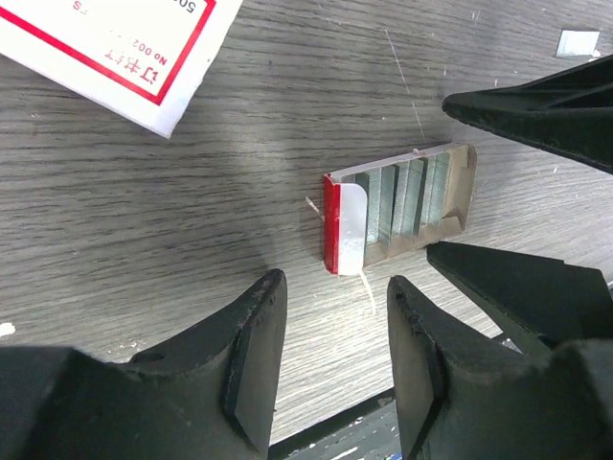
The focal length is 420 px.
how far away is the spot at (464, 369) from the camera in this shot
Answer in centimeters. 5.8
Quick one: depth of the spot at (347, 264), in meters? 0.155
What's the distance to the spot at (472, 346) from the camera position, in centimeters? 7.8
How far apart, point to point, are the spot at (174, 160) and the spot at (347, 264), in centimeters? 7.1
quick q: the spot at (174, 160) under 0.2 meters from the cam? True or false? true
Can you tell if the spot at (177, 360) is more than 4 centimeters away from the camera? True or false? true
